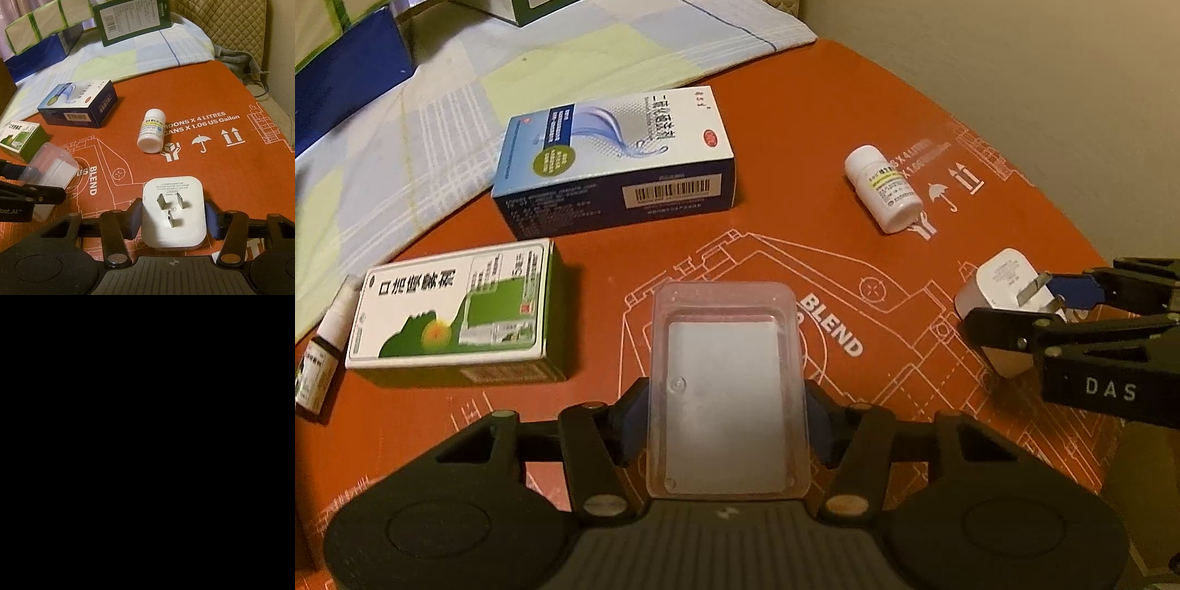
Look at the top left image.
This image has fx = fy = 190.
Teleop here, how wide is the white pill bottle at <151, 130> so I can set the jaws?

1.1 inches

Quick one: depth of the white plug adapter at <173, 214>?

5.1 inches

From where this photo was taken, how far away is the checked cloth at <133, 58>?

14.4 inches

